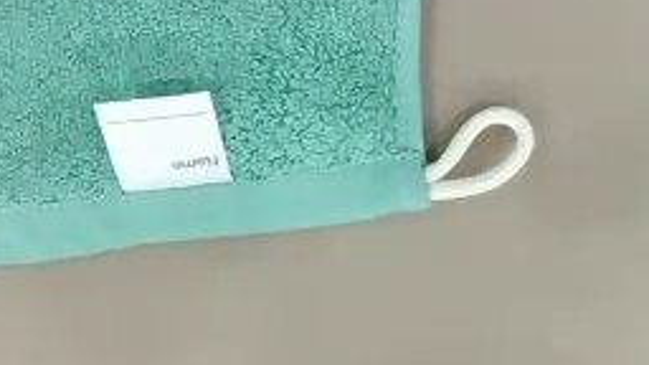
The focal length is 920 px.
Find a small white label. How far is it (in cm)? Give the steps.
Position in the image: (166, 140)
Opposite edges: (106, 148), (220, 136)
Span in the image = sqrt((220 - 106)^2 + (148 - 136)^2) = 115 px
True span ≈ 3.2 cm
Depth = focal length * true span / span in the image = 920 * 3.2 / 115 = 25.6 cm
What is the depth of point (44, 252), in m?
0.261
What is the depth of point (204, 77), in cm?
23.9
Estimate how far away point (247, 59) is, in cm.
23.7
